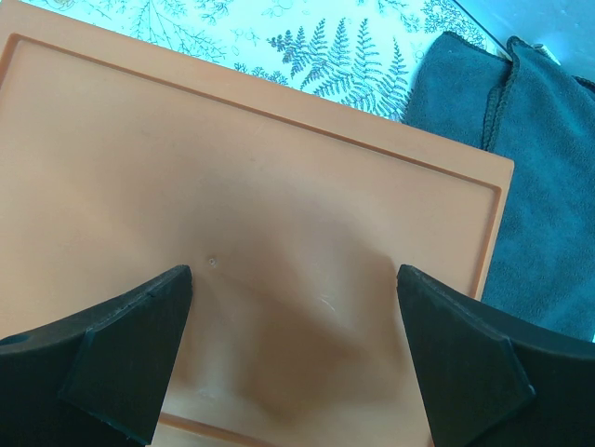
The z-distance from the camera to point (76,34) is 6 inches.
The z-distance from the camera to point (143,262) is 6 inches.
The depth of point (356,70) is 12 inches.
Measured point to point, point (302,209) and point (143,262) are 3 inches apart.
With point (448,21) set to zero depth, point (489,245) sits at -6 inches.
